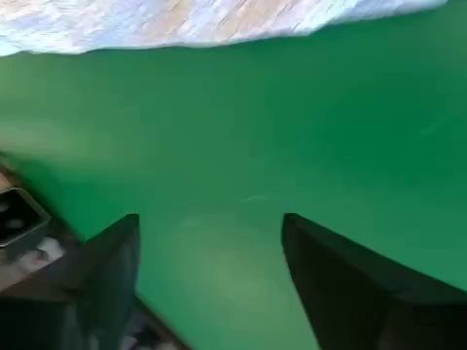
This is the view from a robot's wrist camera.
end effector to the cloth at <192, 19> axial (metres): 0.064
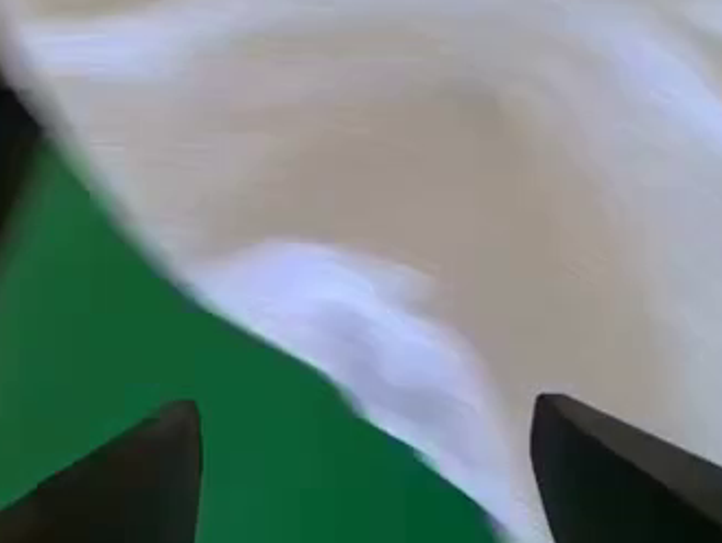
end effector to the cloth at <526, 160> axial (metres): 0.133
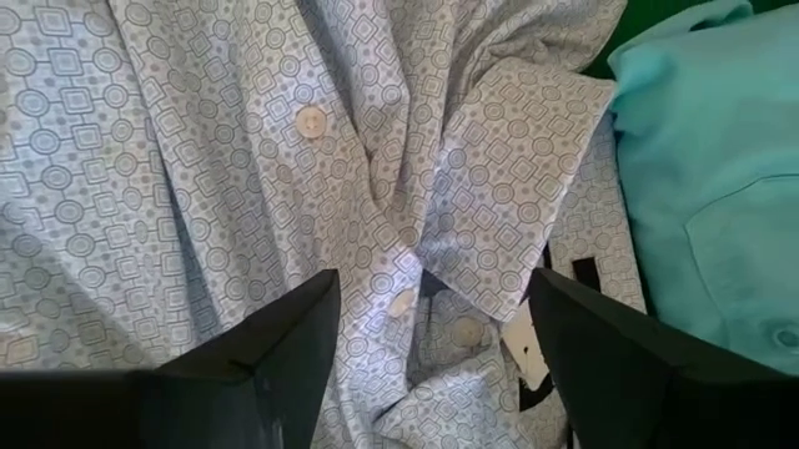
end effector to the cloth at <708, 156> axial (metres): 0.078
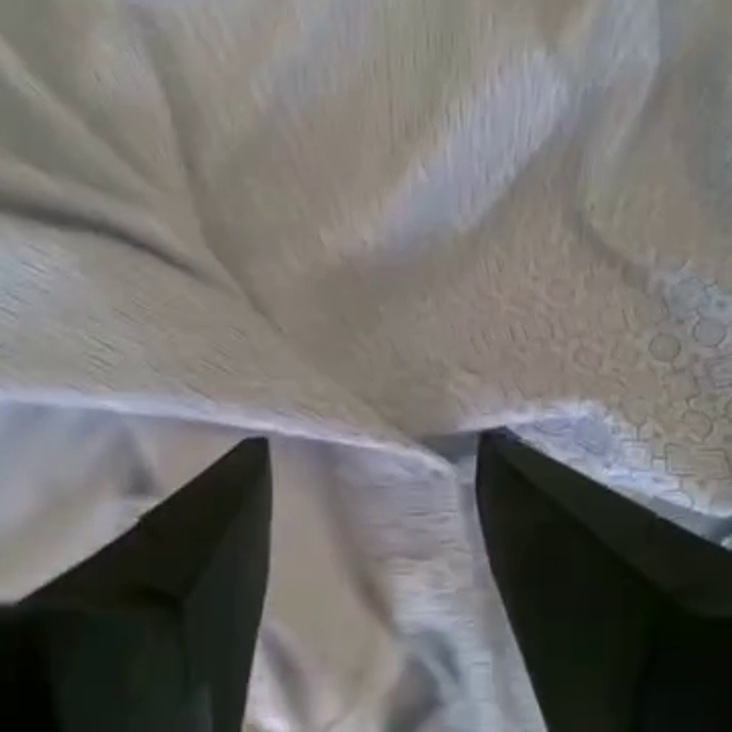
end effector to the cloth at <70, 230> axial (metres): 0.072
